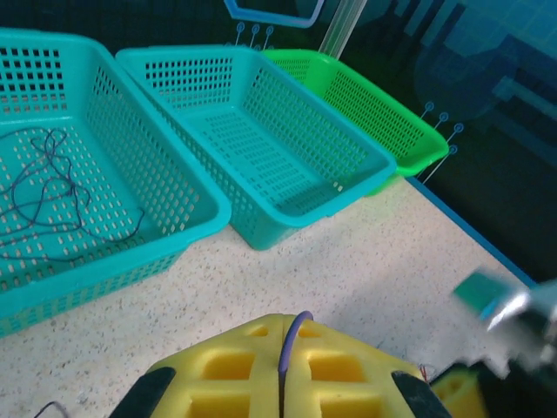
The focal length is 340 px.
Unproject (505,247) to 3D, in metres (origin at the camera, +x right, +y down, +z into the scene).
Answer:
(0.440, 0.076, 0.651)

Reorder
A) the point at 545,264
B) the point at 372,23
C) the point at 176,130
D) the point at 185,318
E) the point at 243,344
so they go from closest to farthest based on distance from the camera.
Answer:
1. the point at 243,344
2. the point at 185,318
3. the point at 176,130
4. the point at 545,264
5. the point at 372,23

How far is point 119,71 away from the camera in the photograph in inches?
16.05

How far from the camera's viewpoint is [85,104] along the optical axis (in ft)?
1.496

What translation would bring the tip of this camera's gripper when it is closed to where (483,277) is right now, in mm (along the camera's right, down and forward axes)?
(113, 4, 94)

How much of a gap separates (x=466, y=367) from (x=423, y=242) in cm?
37.3

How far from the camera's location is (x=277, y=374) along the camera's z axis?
62 millimetres

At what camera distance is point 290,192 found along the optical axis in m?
0.527

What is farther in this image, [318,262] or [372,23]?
[372,23]

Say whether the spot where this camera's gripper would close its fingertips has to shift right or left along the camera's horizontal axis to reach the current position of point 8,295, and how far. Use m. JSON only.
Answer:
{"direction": "left", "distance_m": 0.161}

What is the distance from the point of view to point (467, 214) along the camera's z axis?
2.257 ft

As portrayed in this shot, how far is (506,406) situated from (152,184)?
36.1cm

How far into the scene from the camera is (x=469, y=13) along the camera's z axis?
1.959ft

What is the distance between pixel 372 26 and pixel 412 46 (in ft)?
0.345

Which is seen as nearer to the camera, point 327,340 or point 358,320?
point 327,340

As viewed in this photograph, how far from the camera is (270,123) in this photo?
60.7 cm

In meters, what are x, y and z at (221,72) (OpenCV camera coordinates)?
(-0.098, -0.234, 0.582)

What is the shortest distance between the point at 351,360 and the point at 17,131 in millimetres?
498

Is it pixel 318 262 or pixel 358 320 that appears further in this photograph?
pixel 318 262

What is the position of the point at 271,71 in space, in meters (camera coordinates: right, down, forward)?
(-0.013, -0.236, 0.583)

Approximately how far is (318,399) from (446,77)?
733 mm

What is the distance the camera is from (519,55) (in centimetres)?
56.3

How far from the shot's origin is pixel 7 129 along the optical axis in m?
0.414

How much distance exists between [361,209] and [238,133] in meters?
0.249

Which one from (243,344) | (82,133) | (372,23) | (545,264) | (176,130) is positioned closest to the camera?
(243,344)

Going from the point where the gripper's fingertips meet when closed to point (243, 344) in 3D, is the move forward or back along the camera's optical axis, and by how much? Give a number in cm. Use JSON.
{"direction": "back", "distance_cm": 2.0}

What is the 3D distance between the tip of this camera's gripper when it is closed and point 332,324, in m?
0.323
